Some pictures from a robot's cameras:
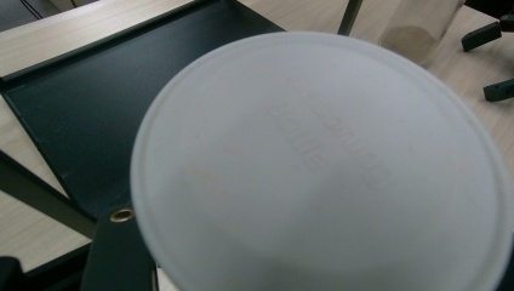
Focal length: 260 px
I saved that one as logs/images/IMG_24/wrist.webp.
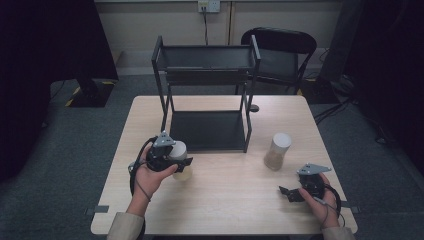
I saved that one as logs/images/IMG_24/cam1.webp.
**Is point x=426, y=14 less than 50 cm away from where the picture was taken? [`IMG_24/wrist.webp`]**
Yes.

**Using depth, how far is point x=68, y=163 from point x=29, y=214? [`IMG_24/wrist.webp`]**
4.7 cm.

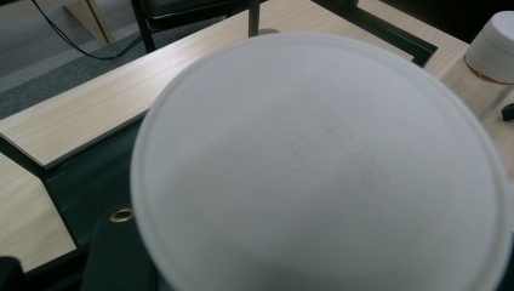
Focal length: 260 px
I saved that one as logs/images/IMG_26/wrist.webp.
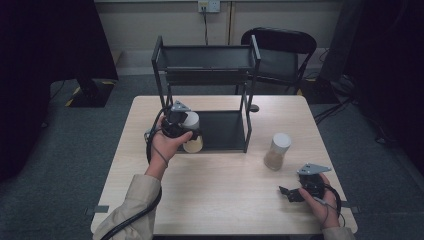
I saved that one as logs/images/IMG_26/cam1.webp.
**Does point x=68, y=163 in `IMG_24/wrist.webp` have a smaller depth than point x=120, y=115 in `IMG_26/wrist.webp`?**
Yes.

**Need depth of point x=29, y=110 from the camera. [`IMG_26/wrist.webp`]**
32.7 cm.

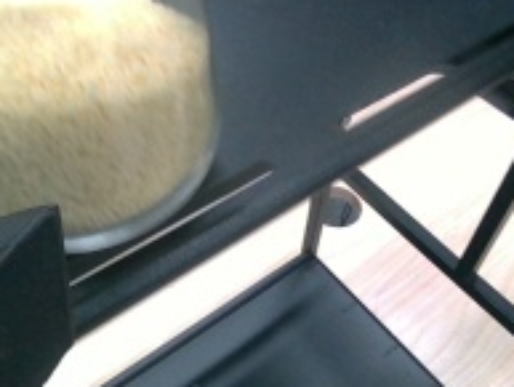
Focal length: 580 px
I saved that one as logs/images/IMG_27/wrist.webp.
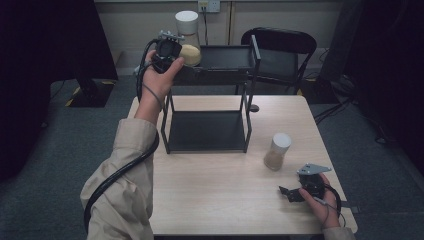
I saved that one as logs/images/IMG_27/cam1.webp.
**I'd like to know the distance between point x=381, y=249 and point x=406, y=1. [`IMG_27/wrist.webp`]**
31.3 cm.

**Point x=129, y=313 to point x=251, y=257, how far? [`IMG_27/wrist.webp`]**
10.9 cm.

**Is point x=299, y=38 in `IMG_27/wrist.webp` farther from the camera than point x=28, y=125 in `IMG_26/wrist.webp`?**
No.

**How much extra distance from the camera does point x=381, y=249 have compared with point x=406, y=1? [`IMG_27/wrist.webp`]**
28.3 cm.

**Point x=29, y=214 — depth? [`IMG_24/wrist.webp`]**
20.4 cm.

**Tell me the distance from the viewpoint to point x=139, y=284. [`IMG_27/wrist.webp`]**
13.6 cm.

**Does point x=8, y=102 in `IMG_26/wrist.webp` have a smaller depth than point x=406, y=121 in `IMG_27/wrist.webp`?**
No.

